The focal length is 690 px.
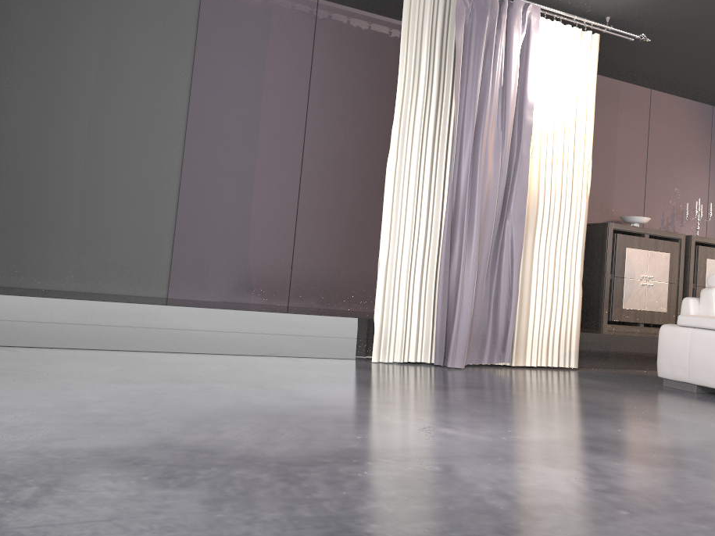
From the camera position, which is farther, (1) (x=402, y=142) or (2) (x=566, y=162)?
(2) (x=566, y=162)

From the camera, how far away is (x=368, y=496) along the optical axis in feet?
6.08

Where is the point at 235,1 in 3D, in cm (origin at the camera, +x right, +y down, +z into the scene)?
(-101, -221, 567)

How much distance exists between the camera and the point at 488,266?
5.26 metres

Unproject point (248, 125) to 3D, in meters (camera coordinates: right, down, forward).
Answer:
(-0.91, -1.19, 5.73)

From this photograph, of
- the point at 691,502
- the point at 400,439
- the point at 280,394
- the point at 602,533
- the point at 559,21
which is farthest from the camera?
the point at 559,21

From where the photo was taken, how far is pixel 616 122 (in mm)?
7385

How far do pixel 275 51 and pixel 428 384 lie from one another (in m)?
3.26

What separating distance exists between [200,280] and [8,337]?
1681mm

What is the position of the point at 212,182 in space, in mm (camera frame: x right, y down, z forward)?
(-1181, -697, 5624)

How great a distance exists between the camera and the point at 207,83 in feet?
18.4

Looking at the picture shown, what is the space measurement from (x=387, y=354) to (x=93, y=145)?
107 inches

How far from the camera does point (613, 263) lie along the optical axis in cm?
688

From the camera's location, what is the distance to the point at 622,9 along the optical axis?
5.59 meters

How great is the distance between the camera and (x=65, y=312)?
4.28m

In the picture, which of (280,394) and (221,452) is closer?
(221,452)

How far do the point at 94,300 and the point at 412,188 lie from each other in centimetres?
230

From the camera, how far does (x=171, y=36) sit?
18.0 feet

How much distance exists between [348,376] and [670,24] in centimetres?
421

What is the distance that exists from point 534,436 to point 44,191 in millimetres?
4011

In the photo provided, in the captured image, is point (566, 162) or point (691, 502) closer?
point (691, 502)

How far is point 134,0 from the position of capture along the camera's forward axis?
5.37 metres

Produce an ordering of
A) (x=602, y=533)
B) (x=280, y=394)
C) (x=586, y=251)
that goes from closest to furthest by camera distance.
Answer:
(x=602, y=533) → (x=280, y=394) → (x=586, y=251)
